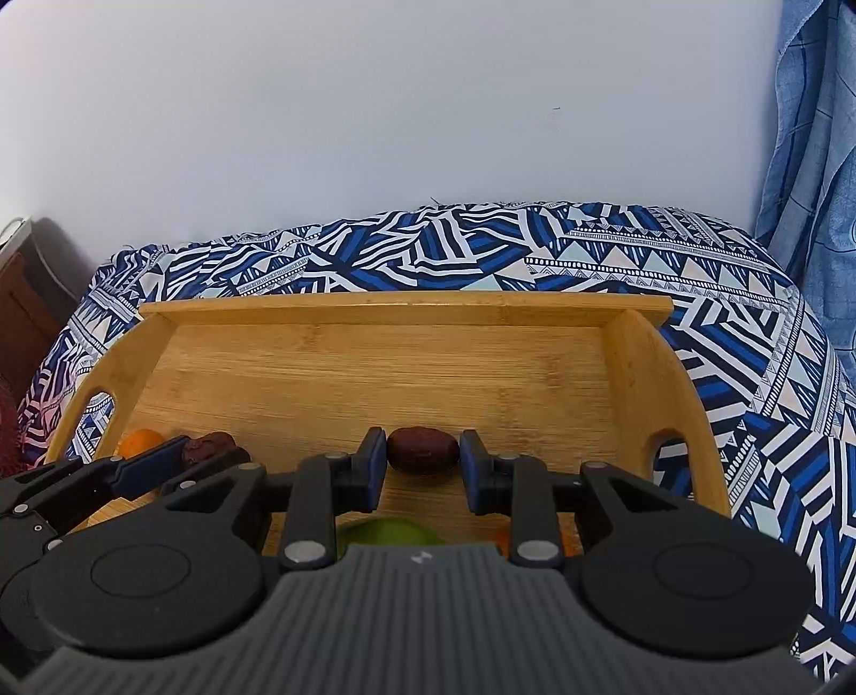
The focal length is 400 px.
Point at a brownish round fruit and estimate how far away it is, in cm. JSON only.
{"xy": [414, 449], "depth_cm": 14.2}
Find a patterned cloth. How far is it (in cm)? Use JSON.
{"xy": [756, 353], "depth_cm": 19.5}
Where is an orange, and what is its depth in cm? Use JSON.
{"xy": [140, 440], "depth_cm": 17.4}
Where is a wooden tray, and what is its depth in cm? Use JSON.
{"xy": [568, 379], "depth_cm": 19.1}
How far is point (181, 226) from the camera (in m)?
0.409
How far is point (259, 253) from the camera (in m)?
0.352
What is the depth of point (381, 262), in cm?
30.2
